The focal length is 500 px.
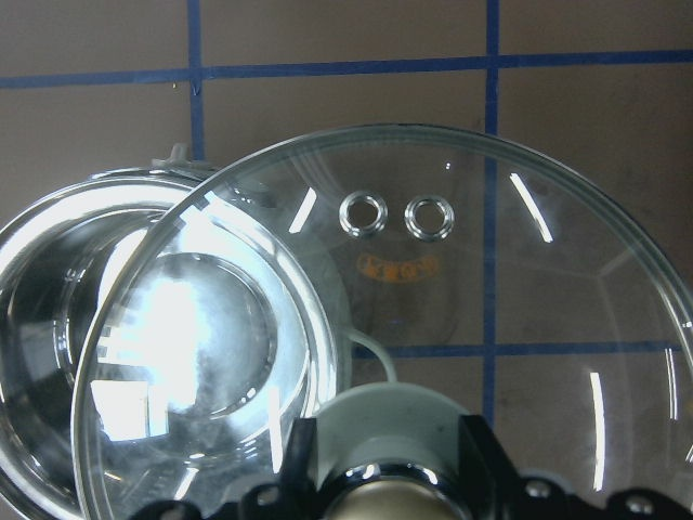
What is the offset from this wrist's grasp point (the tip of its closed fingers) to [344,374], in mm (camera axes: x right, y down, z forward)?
(-16, 8, 130)

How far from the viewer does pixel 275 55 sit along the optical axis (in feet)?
1.34

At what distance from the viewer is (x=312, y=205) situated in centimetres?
23.3

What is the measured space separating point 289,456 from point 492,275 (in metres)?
0.31

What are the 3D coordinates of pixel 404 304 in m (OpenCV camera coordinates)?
(0.040, 0.038, 0.391)

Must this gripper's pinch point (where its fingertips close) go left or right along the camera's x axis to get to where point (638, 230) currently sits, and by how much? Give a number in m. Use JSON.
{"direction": "right", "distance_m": 0.093}

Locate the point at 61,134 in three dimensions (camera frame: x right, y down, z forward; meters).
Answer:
(-0.245, -0.102, 0.418)

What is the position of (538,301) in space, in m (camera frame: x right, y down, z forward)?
(0.154, 0.037, 0.416)

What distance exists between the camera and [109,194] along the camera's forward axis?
293 mm

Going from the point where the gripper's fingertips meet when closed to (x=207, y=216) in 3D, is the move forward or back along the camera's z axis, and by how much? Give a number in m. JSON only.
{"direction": "forward", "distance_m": 0.044}

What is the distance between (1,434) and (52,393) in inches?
1.57

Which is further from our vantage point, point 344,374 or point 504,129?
point 504,129

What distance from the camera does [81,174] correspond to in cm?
42.2

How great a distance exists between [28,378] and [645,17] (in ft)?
1.75

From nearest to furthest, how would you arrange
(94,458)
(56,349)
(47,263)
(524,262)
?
(94,458)
(47,263)
(56,349)
(524,262)

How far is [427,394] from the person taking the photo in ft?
0.51

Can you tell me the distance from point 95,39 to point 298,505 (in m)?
0.43

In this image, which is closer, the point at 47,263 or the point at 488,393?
the point at 47,263

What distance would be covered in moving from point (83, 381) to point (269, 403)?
11.4cm

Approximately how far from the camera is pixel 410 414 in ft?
0.50

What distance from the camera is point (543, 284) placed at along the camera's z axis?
408mm

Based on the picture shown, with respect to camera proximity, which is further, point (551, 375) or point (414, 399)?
point (551, 375)

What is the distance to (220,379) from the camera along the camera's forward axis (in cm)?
27.8

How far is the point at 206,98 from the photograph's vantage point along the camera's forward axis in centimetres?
41.2

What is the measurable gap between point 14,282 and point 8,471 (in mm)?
119

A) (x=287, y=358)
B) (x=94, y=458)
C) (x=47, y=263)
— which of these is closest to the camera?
(x=94, y=458)

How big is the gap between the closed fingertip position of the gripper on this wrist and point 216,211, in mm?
112
